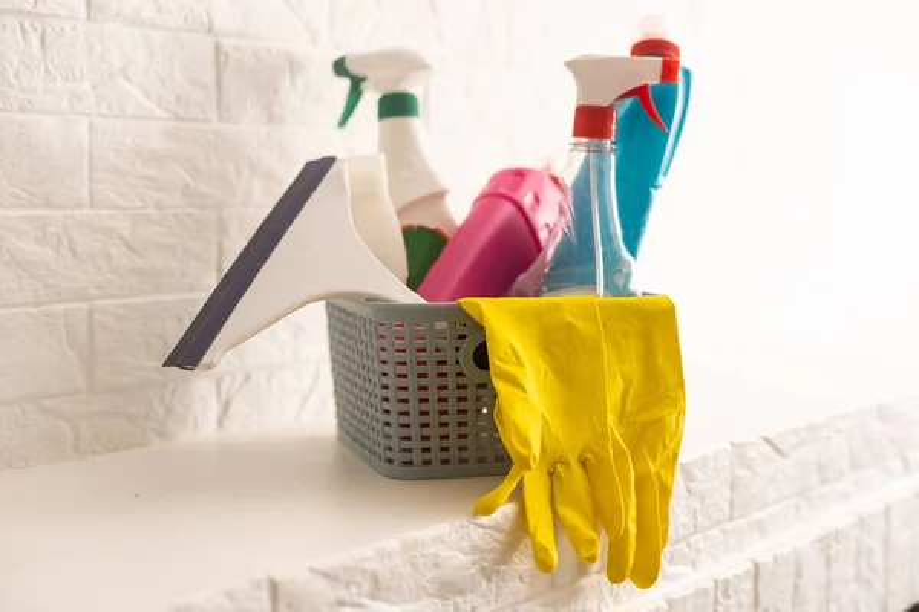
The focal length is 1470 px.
* **depth of point 546,484:** 1.040 metres
* **the gray plastic basket @ 414,390 camera distance:** 1.079 metres
* **camera-nearest of the white spray bottle @ 402,149 and point 562,439:** Point 562,439
* **the white spray bottle @ 402,149 → the gray plastic basket @ 414,390 length:** 0.238 metres
* **sensor-to-detergent bottle @ 595,196 distance:** 1.098 metres
